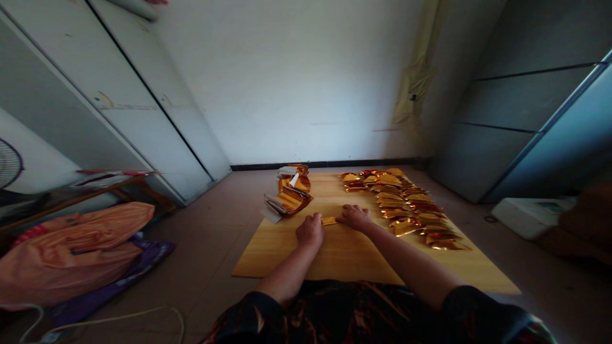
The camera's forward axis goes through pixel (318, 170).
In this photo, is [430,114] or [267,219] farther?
[430,114]

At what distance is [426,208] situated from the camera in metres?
0.515

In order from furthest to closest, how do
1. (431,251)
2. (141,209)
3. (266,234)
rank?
1. (141,209)
2. (266,234)
3. (431,251)

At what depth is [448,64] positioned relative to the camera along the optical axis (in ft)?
3.897

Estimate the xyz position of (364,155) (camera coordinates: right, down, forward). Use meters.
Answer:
(0.581, -0.245, 1.887)

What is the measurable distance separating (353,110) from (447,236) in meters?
1.595

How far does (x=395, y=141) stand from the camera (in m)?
1.755

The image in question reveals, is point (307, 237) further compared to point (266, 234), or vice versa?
point (266, 234)

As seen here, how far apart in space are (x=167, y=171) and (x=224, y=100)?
3.431ft

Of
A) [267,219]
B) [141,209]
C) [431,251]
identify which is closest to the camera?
[431,251]

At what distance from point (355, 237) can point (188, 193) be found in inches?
66.12

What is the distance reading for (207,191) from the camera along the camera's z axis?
66.47 inches

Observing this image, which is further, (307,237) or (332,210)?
(332,210)

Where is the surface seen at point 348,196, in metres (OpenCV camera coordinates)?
(0.121, 0.141, 0.599)

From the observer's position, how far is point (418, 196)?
560 mm

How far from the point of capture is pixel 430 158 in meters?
1.645

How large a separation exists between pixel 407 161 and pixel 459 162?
0.687 meters

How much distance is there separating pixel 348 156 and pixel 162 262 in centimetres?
193.4

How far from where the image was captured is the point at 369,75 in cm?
140.5

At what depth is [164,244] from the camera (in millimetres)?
960

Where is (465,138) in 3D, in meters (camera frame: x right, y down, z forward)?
(1.160, -0.324, 1.177)

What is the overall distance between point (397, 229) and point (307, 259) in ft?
0.917

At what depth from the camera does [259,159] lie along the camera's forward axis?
6.462 ft
